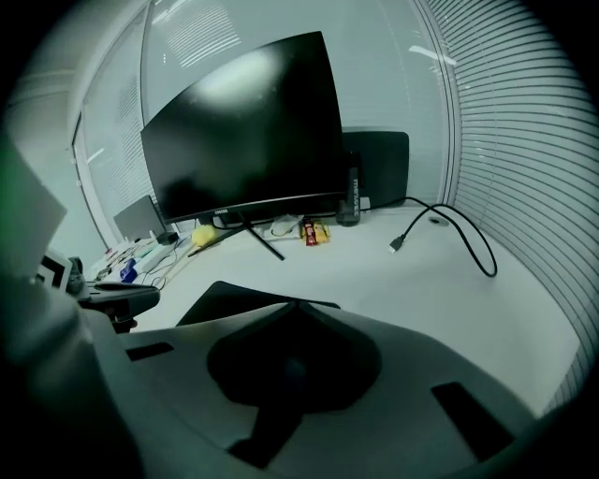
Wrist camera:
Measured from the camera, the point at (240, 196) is 30.8cm away.
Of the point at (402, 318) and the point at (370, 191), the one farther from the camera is the point at (370, 191).
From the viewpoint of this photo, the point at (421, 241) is 28.0cm away.
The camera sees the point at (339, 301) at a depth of 20.7cm.
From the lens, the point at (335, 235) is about 35.9cm away.
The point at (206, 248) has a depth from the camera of 40.0cm.
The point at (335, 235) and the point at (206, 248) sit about 39.5cm from each other.
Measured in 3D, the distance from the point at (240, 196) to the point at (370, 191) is 38.1cm.
